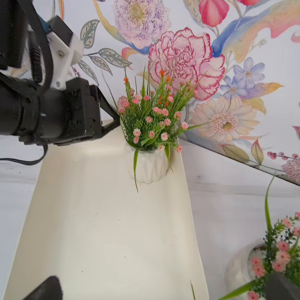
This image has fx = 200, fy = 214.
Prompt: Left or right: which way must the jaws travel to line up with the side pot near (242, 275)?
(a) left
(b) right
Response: (b)

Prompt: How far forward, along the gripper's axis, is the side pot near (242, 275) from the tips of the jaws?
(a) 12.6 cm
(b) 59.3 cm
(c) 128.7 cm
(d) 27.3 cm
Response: (a)

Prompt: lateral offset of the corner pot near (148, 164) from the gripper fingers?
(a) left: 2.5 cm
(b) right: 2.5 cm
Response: (a)

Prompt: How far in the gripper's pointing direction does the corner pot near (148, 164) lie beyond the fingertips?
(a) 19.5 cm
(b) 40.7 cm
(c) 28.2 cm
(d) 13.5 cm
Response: (c)

